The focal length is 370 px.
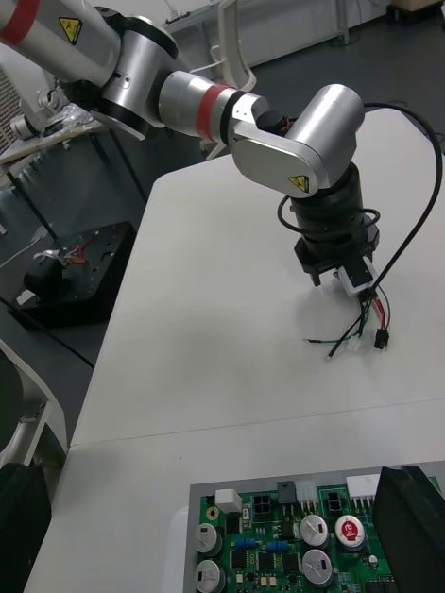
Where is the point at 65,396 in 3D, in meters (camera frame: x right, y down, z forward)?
(-0.711, 0.452, 1.662)

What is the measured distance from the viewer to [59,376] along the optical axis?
1.765 meters

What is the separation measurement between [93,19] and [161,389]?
47.6cm

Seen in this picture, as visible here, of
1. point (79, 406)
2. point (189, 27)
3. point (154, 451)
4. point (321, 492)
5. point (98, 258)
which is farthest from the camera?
point (189, 27)

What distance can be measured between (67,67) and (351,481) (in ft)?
1.555

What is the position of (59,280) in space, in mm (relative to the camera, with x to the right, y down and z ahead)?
(-845, -81, 1912)

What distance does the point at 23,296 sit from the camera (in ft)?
6.658

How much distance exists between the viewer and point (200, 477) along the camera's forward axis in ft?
1.489

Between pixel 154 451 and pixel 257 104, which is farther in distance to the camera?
pixel 154 451

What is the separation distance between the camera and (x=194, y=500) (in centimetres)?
28.7

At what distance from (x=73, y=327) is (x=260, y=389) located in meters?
1.672

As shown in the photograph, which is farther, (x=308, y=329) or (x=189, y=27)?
(x=189, y=27)

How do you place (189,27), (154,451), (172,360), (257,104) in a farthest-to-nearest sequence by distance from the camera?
(189,27) > (172,360) > (154,451) > (257,104)

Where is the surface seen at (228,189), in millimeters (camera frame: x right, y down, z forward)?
(15, -280, 969)

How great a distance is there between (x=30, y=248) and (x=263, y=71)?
10.967 feet

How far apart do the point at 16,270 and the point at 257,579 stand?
291.4 cm

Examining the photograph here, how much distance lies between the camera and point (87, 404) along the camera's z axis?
592mm

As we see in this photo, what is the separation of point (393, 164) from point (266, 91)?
11.418 ft

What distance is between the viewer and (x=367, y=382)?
475 mm

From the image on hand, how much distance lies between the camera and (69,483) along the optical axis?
501 millimetres

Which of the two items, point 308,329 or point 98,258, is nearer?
point 308,329

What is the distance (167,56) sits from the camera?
0.444m

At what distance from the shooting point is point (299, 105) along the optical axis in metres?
3.245
